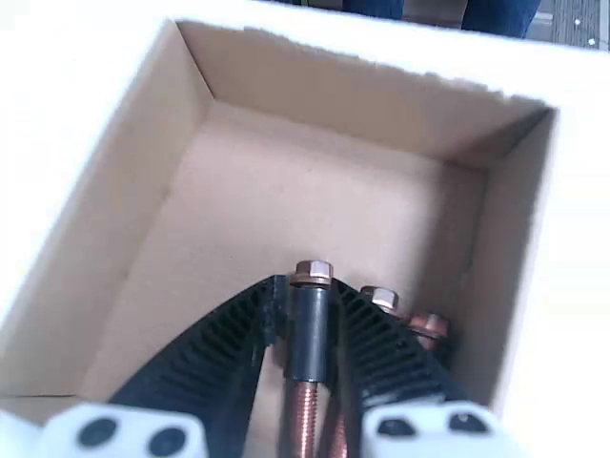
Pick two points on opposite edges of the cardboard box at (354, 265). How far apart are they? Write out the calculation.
Real size ≈ 15.5 cm
Endpoints: (65, 207), (520, 299)
Size in pixels = √((520 - 65)² + (299 - 207)²) = 464 px
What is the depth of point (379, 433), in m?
0.074
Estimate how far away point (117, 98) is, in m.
0.165
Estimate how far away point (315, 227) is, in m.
0.192
